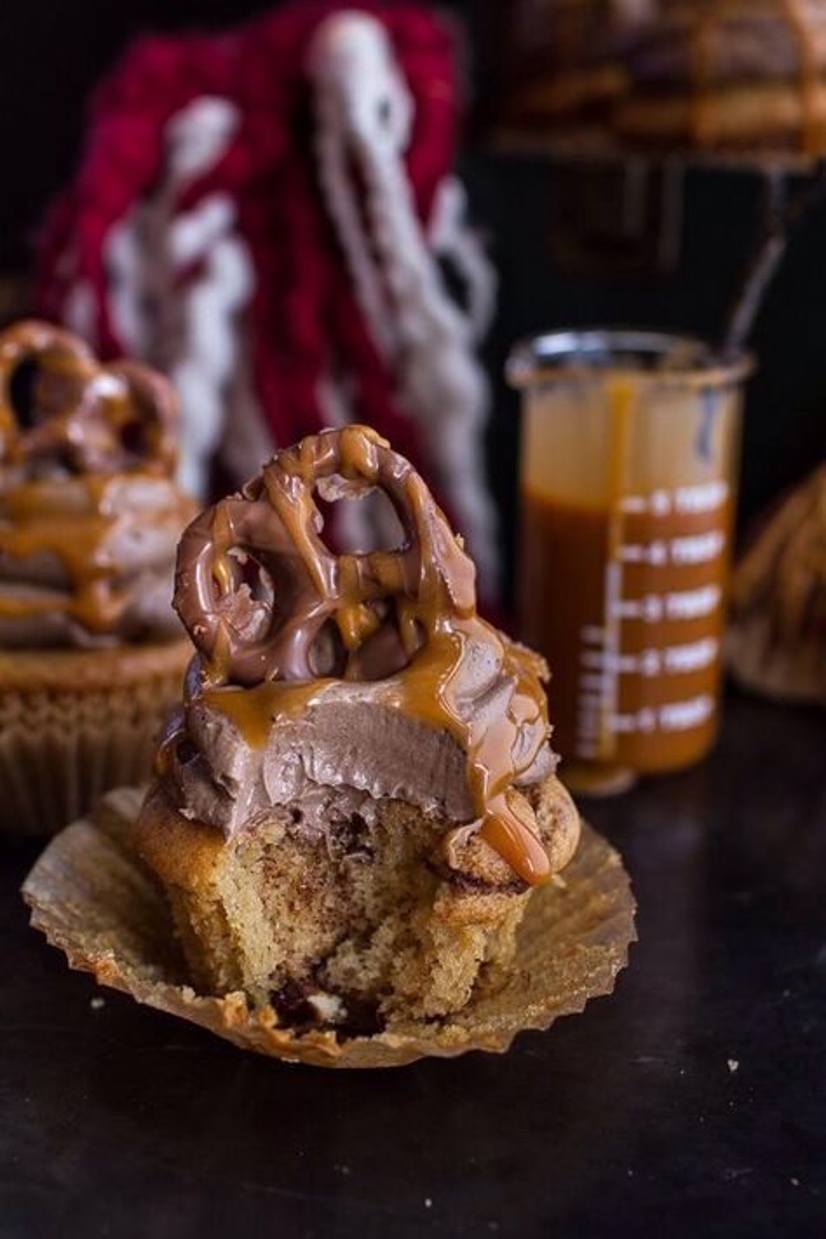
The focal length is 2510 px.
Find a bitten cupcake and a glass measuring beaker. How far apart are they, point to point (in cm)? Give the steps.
Bitten cupcake: at (347, 755), depth ≈ 42.1 cm
Glass measuring beaker: at (626, 541), depth ≈ 55.4 cm
Difference across the image ≈ 7.0 cm
Depth difference = 55.4 − 42.1 = 13.3 cm
Straight-line distance = √(difference across the image² + depth difference²) = √(7.0² + 13.3²) = 15.0 cm
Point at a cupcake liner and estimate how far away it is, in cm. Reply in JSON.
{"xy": [154, 966], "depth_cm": 44.3}
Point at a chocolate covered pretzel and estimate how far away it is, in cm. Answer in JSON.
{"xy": [318, 579], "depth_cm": 42.3}
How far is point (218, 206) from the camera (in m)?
0.598
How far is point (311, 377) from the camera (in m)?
0.619
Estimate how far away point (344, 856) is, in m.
0.433
